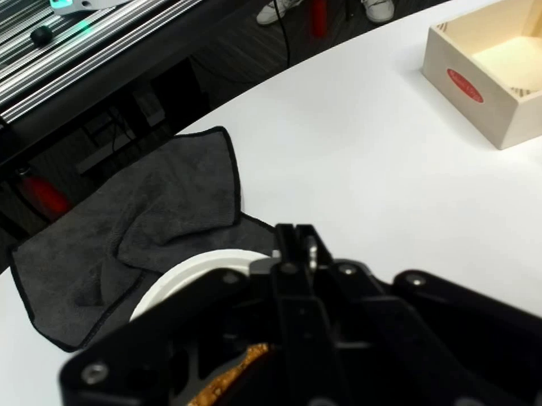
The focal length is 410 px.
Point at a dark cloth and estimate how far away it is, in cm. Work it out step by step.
Position in the image: (162, 216)
Endpoints: (21, 295), (239, 187)
Size in pixels = √((239 - 21)² + (295 - 187)²) = 243 px
Real size ≈ 25.8 cm
Distance = focal length × real size / size in pixels = 410 × 25.8 / 243 = 43.5 cm
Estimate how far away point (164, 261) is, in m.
0.38
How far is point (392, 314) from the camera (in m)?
0.10
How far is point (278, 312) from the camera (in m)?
0.10
